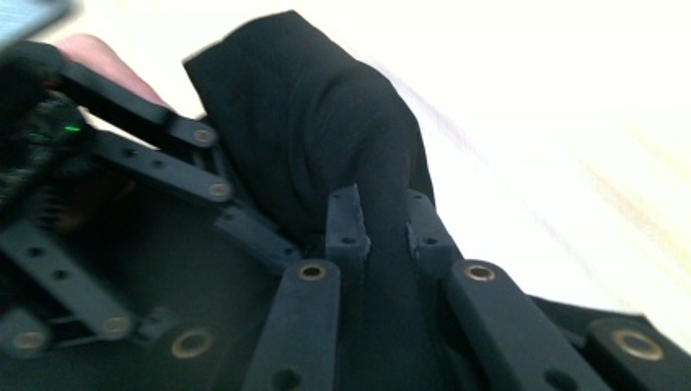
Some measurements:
By my estimate, the black garment at (326, 123) is 137 mm from the camera.
Of the point at (163, 188) and the point at (186, 109), the lower depth value goes to the point at (163, 188).
The camera sees the point at (318, 272) at a depth of 72 mm.
